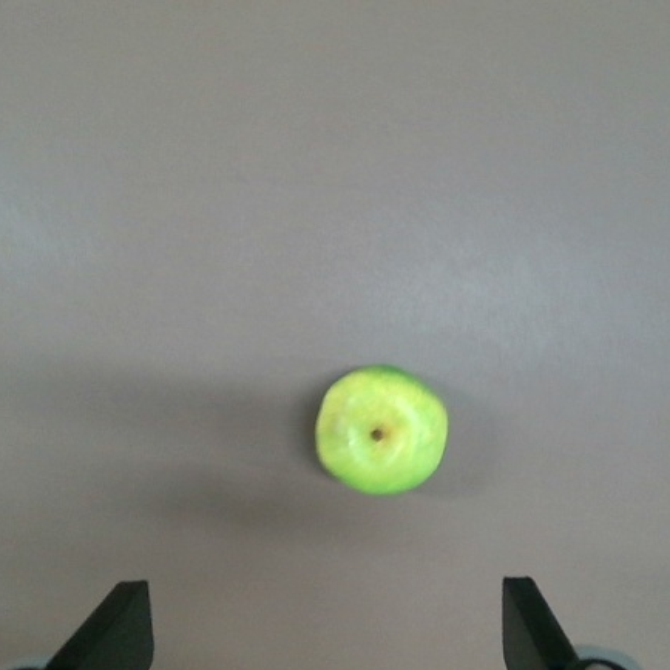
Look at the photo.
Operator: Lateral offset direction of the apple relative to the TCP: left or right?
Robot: right
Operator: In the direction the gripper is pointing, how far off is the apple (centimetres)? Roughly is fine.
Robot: about 16 cm
